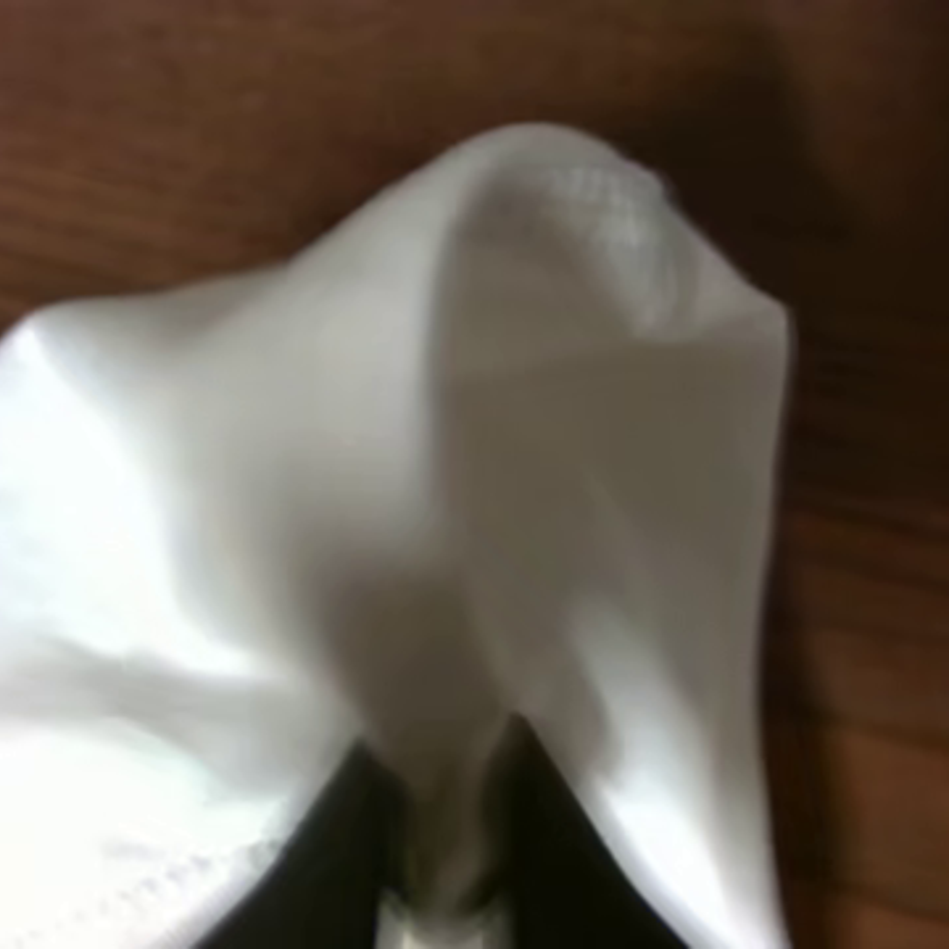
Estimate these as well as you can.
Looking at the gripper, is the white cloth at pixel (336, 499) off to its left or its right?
Left
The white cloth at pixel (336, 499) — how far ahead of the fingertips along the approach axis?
0.041 m
